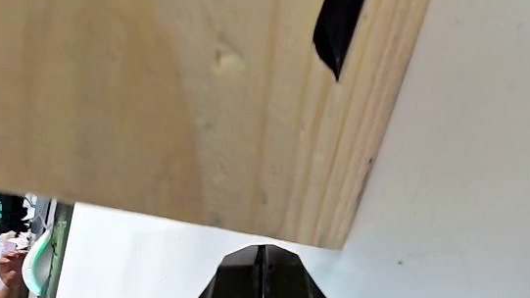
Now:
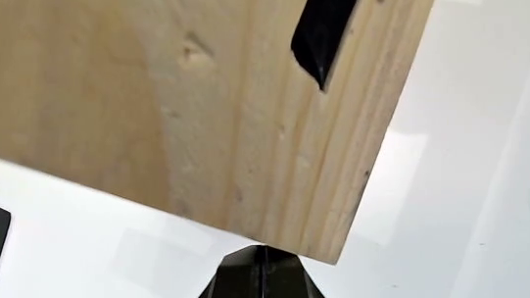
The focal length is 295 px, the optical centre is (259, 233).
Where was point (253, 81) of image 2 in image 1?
moved
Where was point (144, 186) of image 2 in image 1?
moved
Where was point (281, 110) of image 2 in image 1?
moved
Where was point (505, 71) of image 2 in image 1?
out of view
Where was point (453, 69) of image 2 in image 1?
out of view
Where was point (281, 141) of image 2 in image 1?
moved
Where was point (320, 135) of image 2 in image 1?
moved
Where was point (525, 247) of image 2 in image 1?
out of view
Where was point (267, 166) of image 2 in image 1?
moved
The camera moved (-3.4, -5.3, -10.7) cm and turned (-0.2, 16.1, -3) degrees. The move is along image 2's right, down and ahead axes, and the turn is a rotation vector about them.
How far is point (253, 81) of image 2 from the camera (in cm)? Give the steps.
Match in image 1: it moved, so can't triangulate
Estimated depth ≈ 6.4 cm
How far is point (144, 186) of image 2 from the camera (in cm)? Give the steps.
Match in image 1: it moved, so can't triangulate
Estimated depth ≈ 5.7 cm
